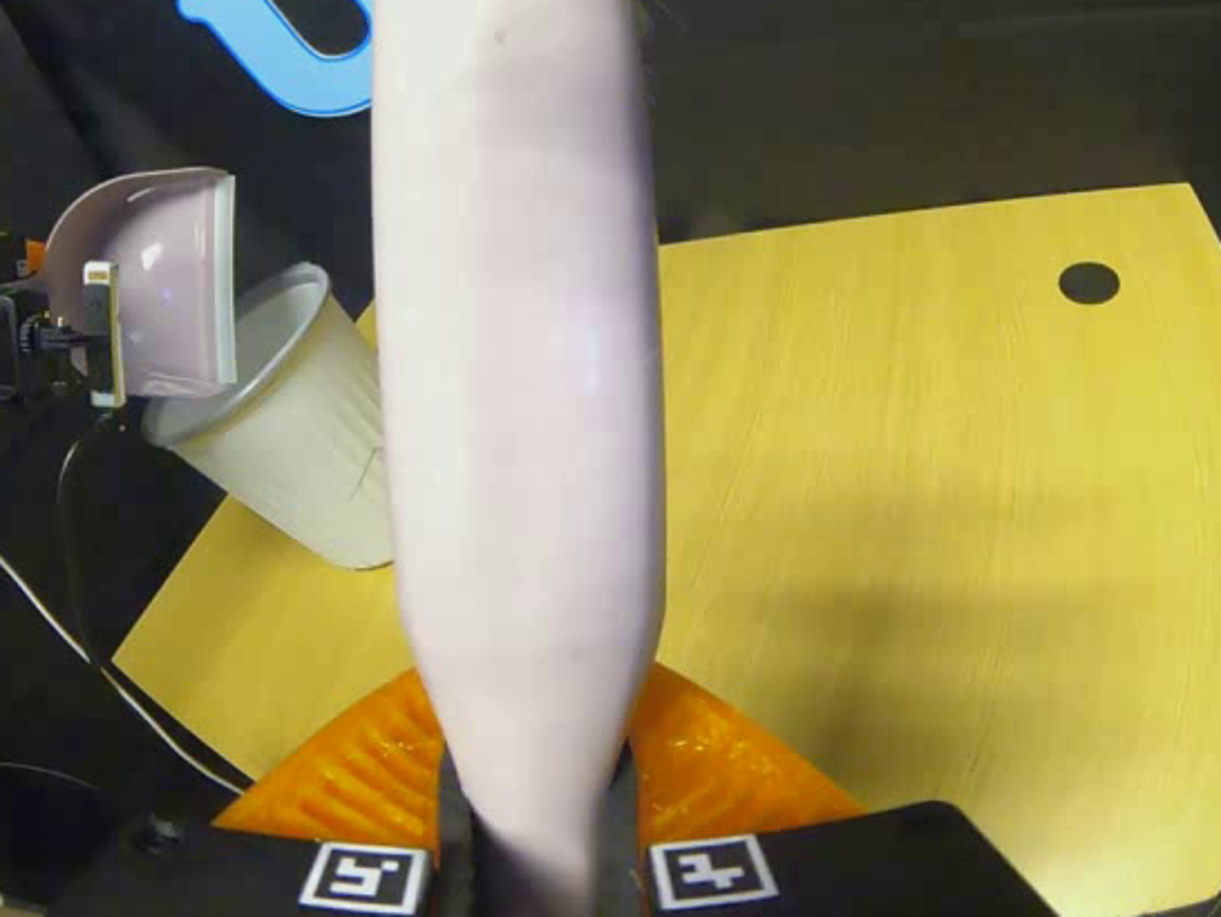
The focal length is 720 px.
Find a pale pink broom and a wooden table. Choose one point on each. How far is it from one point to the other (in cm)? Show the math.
Pale pink broom: pixel (513, 320), depth ≈ 8.5 cm
Wooden table: pixel (982, 499), depth ≈ 43.4 cm
Difference in the image plane ≈ 36.0 cm
Depth difference = 43.4 - 8.5 = 34.9 cm
Total distance = sqrt(difference in the image plane^2 + depth difference^2) = sqrt(36.0^2 + 34.9^2) = 50.1 cm
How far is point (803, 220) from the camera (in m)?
0.743
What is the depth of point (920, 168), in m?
0.643
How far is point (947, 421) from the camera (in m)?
0.498
